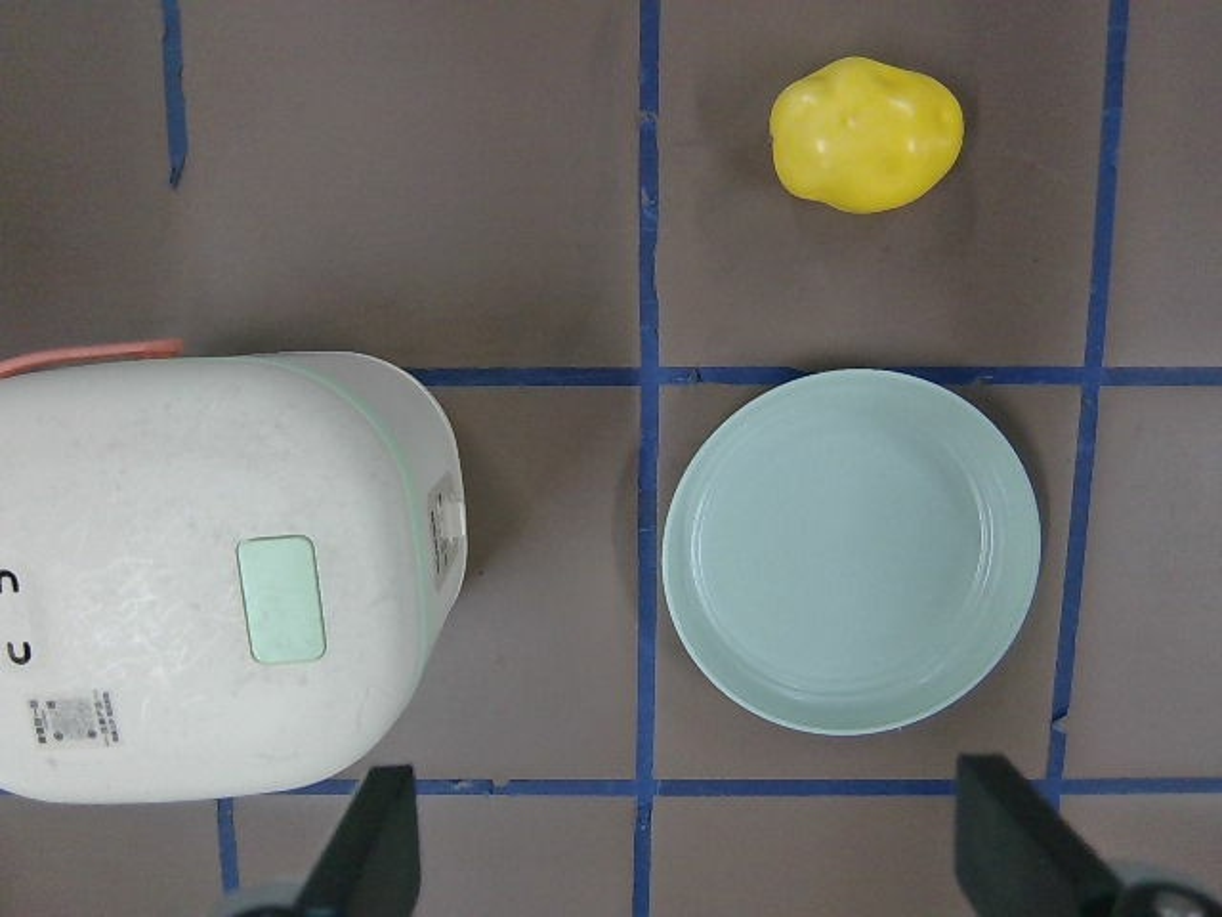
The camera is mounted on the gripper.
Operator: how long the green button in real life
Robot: 45 mm
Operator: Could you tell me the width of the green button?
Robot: 26 mm
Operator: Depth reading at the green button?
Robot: 307 mm
